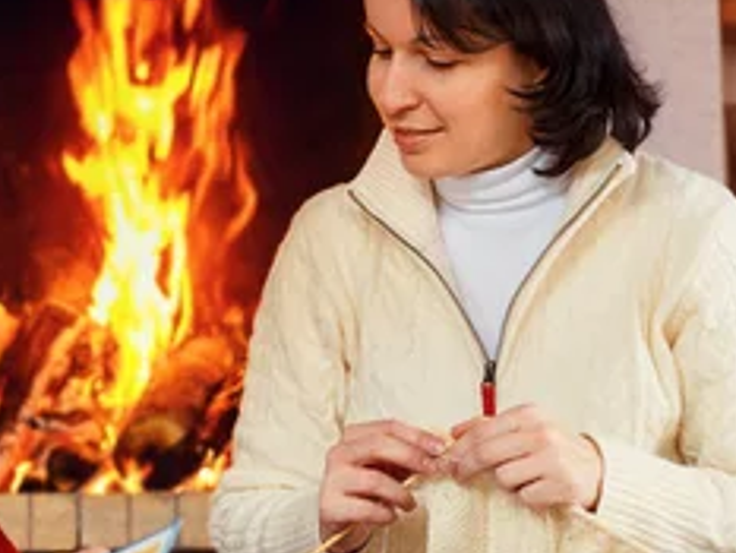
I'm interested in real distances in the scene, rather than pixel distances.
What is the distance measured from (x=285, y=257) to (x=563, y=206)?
20 cm

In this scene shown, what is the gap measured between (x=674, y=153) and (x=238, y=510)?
91cm

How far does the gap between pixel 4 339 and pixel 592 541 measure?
1247 mm

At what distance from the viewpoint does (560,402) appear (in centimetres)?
152

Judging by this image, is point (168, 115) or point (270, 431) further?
point (168, 115)

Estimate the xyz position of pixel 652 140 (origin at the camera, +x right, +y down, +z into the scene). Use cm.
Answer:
(27, -13, 232)

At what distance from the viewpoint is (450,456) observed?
1.39 m

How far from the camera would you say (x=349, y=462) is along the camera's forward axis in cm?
141

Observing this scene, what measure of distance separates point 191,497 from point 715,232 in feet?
2.93

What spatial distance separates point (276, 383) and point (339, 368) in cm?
4

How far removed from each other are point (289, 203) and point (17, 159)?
314 millimetres

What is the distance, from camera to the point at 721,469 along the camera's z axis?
1.48 m

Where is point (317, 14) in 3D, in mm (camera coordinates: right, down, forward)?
(-56, -290, 2655)

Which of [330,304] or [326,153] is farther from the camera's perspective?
[326,153]

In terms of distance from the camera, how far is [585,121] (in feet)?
5.07

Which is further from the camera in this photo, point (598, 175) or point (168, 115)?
point (168, 115)

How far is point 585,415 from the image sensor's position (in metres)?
1.51

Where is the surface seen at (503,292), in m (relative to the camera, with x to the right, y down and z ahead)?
(0.09, 0.01, 1.58)

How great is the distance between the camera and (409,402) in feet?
5.13

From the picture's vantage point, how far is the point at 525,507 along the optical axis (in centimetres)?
146

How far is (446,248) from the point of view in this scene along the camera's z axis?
159cm
